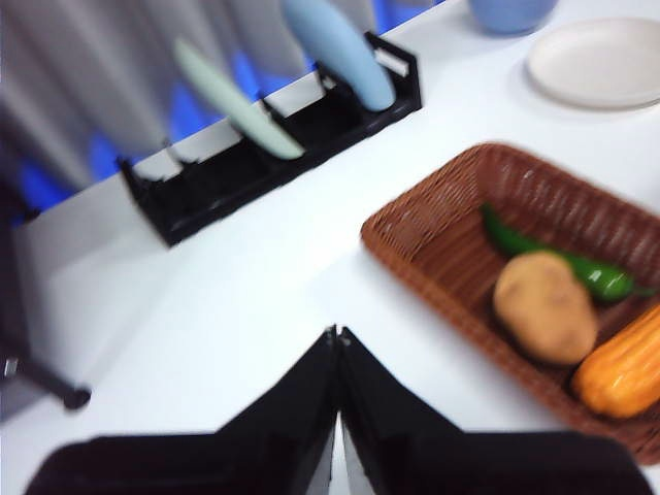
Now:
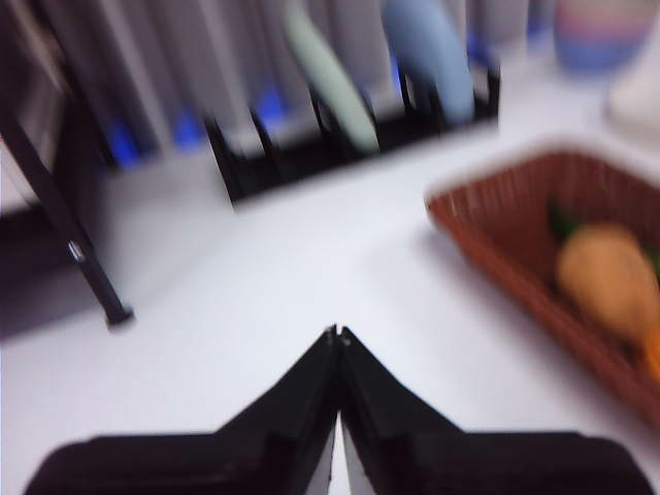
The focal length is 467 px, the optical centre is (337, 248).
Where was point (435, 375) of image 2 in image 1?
hidden
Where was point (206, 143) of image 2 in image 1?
hidden
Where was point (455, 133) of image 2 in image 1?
[379, 120]
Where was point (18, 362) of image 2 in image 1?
out of view
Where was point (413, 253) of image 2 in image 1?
[358, 276]
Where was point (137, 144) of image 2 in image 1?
[53, 181]
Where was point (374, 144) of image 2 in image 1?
[302, 152]
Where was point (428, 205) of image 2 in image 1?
[361, 235]
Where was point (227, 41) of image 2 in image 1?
[121, 57]
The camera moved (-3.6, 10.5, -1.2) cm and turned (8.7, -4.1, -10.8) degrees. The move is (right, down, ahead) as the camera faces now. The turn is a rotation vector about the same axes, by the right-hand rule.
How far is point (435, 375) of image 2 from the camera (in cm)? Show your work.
Same point in image 1: hidden, so can't triangulate
Depth by eye: about 37.1 cm
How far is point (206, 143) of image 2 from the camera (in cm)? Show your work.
Same point in image 1: hidden, so can't triangulate
Depth by eye: about 77.9 cm
